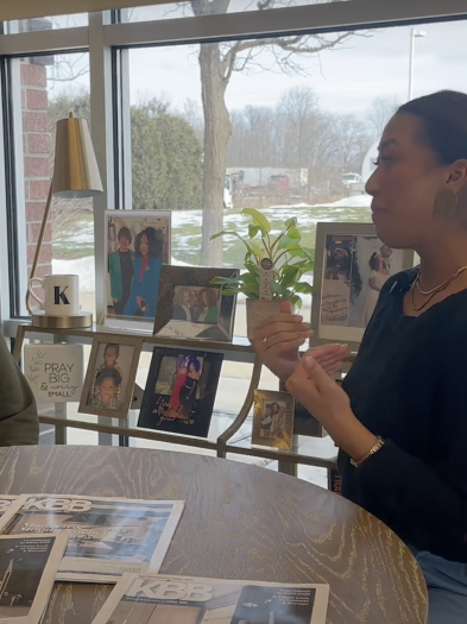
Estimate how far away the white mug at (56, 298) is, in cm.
262.7
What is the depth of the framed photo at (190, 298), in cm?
244.7
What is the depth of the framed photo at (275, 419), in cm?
222.9
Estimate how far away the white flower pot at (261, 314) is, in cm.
218.4
